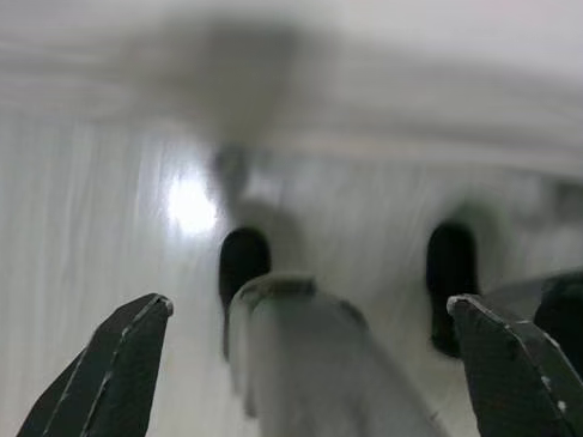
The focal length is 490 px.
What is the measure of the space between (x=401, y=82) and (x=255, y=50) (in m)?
0.062

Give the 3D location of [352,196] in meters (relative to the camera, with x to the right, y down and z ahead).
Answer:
(0.080, -0.028, 0.650)

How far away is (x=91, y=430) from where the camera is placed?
0.067 meters

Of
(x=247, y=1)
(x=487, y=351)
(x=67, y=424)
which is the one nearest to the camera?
(x=67, y=424)

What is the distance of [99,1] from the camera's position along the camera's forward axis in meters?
0.175

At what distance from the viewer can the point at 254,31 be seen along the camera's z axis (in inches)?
7.15

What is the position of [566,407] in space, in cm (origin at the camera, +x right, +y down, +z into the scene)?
(4.1, 2.8, 7.3)

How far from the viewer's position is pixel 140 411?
0.290 ft

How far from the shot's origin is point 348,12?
0.175 m

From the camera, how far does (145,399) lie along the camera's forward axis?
91 mm

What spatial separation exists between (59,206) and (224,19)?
0.510 metres

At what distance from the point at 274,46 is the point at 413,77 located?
0.059 metres

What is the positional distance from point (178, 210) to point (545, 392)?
0.581m

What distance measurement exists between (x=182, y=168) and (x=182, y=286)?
156 millimetres

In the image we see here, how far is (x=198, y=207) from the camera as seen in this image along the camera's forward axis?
0.628 m

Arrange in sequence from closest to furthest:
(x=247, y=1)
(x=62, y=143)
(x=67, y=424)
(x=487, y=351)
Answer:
(x=67, y=424) → (x=487, y=351) → (x=247, y=1) → (x=62, y=143)

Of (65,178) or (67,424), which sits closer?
(67,424)

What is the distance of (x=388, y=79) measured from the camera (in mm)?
205

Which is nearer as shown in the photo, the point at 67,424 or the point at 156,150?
the point at 67,424

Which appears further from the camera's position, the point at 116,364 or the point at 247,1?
the point at 247,1

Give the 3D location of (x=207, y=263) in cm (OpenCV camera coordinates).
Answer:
(-11.1, 6.1, 63.9)

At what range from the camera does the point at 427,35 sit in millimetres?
182

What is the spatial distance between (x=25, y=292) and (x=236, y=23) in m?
0.563
